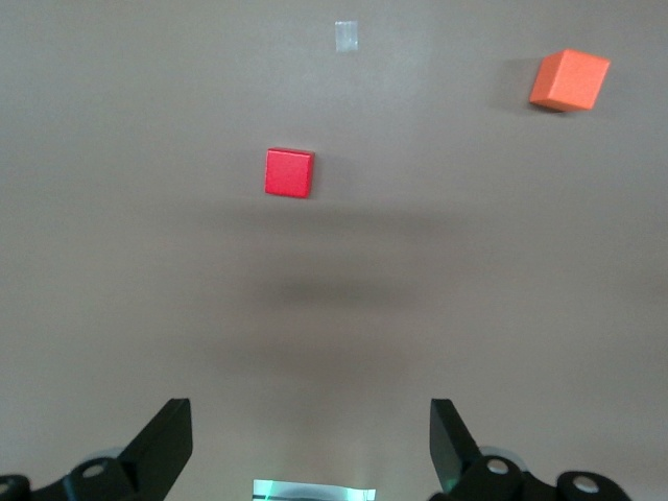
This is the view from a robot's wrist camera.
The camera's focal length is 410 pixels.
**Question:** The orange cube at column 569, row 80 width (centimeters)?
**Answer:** Roughly 6.3 cm.

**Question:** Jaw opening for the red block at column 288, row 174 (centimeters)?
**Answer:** Roughly 5.1 cm.

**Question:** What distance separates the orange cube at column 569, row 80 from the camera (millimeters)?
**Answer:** Roughly 414 mm.

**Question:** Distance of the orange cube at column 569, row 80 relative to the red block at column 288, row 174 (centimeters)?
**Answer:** Roughly 30.9 cm.

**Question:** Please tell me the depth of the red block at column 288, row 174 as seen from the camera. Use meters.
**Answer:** Roughly 0.448 m.

